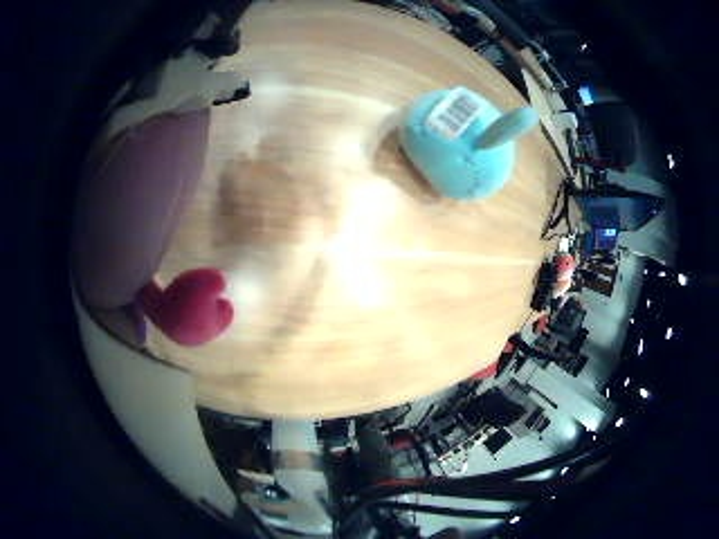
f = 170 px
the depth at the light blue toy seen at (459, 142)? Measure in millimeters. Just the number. 100
